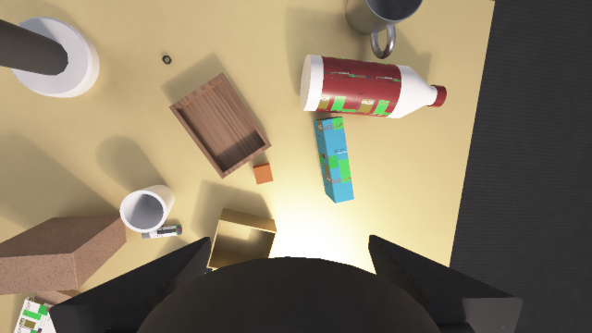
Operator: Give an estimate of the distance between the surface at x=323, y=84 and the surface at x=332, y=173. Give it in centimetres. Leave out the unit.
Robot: 11.3
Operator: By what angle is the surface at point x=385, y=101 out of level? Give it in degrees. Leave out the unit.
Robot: 29
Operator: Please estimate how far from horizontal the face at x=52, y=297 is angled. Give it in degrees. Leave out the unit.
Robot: 0
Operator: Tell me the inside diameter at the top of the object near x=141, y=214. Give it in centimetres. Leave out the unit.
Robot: 4.4
